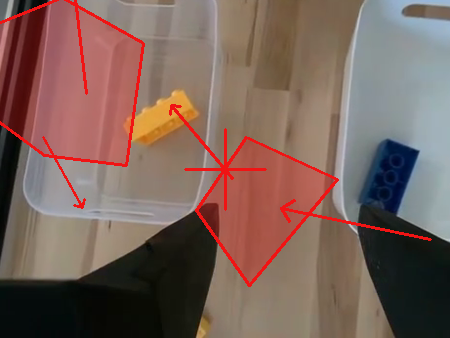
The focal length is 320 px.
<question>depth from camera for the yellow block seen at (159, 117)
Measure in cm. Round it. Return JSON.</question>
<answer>{"estimate_cm": 29}</answer>
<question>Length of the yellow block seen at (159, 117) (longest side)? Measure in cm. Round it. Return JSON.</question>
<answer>{"estimate_cm": 7}</answer>
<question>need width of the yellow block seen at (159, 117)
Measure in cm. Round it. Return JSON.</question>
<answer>{"estimate_cm": 3}</answer>
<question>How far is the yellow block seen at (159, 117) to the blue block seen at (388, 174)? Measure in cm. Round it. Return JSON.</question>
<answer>{"estimate_cm": 22}</answer>
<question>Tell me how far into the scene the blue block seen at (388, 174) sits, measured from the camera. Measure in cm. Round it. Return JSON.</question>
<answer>{"estimate_cm": 29}</answer>
